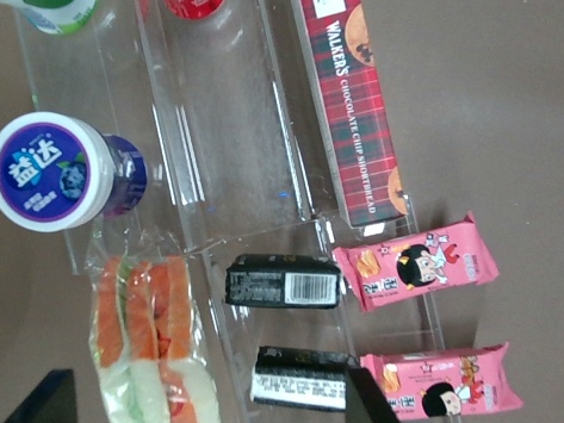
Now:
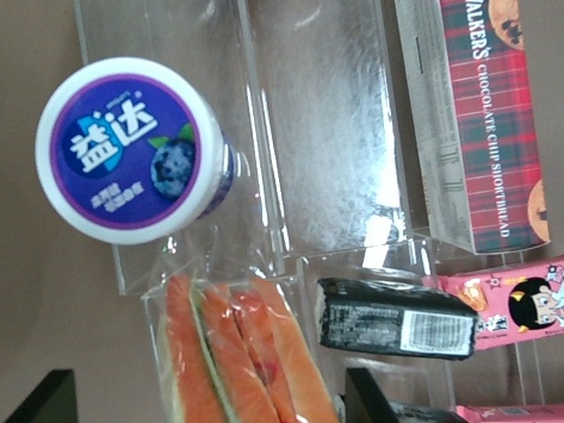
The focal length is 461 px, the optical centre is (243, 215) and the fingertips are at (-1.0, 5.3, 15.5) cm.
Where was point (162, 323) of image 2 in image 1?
[96, 289]
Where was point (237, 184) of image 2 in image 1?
[152, 186]
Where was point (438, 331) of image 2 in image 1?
[311, 287]
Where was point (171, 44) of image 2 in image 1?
[97, 85]
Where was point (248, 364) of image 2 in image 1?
[146, 308]
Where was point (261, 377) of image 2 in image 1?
[153, 314]
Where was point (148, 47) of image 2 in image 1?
[81, 89]
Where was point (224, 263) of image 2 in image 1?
[148, 246]
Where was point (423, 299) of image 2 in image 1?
[300, 264]
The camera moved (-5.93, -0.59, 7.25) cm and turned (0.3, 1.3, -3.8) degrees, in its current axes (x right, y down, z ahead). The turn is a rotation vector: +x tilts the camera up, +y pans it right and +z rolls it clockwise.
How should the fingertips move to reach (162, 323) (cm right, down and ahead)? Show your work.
Match in image 1: (96, 289)
Lens distortion: small
Without the rotation = (96, 289) rotated by (-0.3, -1.3, 3.8) degrees = (80, 282)
Parallax in x = 80 - 162 = -82 px
Pixels from centre = 80 - 243 = -163 px
Depth = (focal length * move right - pixels from centre * move ahead) / parallax = (461 * (-5.93) - (-163) * 7.25) / (-82) = (-2733.73 - (-1181.75)) / (-82) = -1551.98 / (-82) = 18.9 cm
Right of the camera = (x - centre x) * depth / focal length = (162 - 243) * 18.9 / 461 = -3.3 cm
Down from the camera = (y - centre y) * depth / focal length = (323 - 215) * 18.9 / 461 = 4.4 cm
From the fingertips = (right, down, depth) - fingertips = (-3.3, 4.4, 18.9) - (-1.0, 5.3, 15.5) = (-2.3, -0.9, 3.4) cm
Between the fingers? no
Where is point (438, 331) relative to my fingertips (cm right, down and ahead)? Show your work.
Match in image 1: (311, 287)
Lens distortion: small
Without the rotation = (311, 287) rotated by (-0.3, -1.3, 3.8) degrees = (295, 293)
Parallax in x = 295 - 438 = -143 px
Pixels from centre = 295 - 243 = 52 px
Depth = (focal length * move right - pixels from centre * move ahead) / parallax = (461 * (-5.93) - 52 * 7.25) / (-143) = (-2733.73 - 377) / (-143) = -3110.73 / (-143) = 21.8 cm
Right of the camera = (x - centre x) * depth / focal length = (438 - 243) * 21.8 / 461 = 9.2 cm
Down from the camera = (y - centre y) * depth / focal length = (331 - 215) * 21.8 / 461 = 5.5 cm
From the fingertips = (right, down, depth) - fingertips = (9.2, 5.5, 21.8) - (-1.0, 5.3, 15.5) = (10.2, 0.2, 6.3) cm
Between the fingers? no
